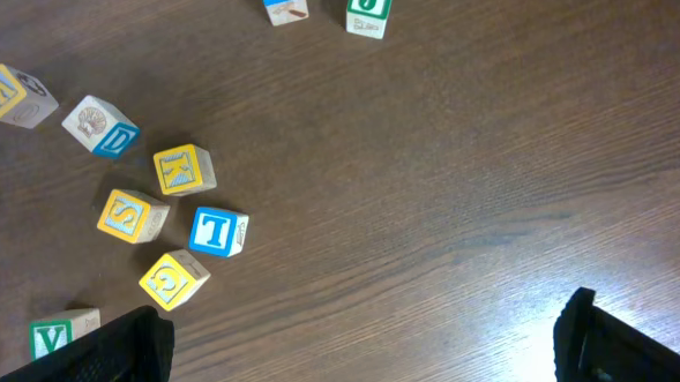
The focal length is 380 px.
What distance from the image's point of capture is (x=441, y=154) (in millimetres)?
295

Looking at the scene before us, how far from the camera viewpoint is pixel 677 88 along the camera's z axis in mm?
295

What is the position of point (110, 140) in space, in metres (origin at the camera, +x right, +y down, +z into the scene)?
(-0.170, -0.038, 0.277)

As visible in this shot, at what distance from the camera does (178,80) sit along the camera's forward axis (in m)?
0.303

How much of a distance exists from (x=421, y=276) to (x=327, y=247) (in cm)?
7.7

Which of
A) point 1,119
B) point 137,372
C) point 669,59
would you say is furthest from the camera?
point 669,59

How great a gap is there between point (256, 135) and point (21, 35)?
0.211 metres

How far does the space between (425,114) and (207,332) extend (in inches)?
9.54

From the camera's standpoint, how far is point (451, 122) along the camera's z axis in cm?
29.7

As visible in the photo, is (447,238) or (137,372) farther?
(447,238)

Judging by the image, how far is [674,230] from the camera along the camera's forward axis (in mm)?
289

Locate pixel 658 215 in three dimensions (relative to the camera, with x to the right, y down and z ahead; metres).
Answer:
(0.252, 0.019, 0.290)

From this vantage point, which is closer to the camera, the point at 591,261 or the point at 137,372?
the point at 137,372

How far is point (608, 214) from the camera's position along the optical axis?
0.291 m

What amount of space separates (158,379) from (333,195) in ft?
0.702

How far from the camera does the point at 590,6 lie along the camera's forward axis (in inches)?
11.83

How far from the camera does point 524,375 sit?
285 mm

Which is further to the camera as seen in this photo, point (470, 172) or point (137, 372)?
point (470, 172)

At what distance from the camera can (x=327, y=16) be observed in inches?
11.95

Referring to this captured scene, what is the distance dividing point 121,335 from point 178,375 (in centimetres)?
25.6

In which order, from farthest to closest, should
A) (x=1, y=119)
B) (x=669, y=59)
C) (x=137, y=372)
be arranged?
(x=669, y=59)
(x=1, y=119)
(x=137, y=372)

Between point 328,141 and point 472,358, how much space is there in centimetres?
20.3

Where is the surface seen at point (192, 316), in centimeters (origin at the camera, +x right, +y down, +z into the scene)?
(-11.5, 9.8, 29.2)
